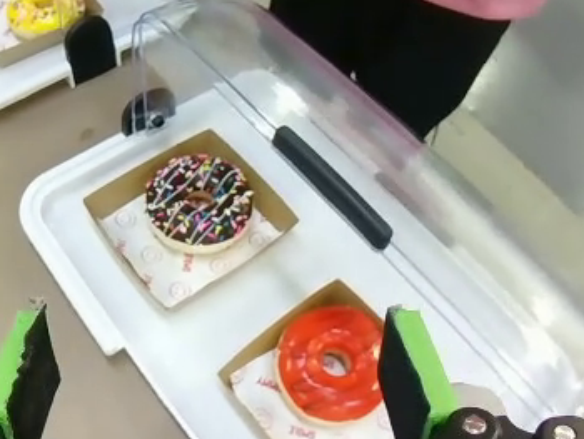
Which half of the photo should I crop off to remove the donut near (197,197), left or right? Answer: left
Which vertical rule-of-thirds line is the donut farther from: left or right? Answer: right
